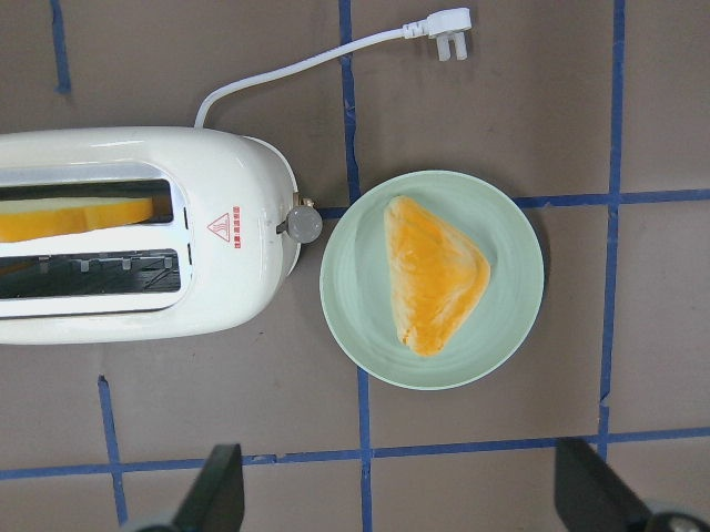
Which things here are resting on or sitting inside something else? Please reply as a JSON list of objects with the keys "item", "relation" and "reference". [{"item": "triangular pastry", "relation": "on", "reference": "pale green plate"}, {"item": "bread slice", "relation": "in", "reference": "toaster slot"}]
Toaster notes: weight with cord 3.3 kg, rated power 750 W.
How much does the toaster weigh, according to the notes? 3.3 kg
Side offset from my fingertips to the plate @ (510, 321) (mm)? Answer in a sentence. Compared with the fingertips, the plate @ (510, 321) sits off to the side by 130 mm to the right.
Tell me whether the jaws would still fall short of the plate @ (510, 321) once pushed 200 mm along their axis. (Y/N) Y.
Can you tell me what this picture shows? A top-down view of a white toaster with a slice of bread in one slot, beside a pale green plate holding a golden triangular pastry, on a brown tiled surface marked with blue lines, with dark gripper fingers at the bottom edge.
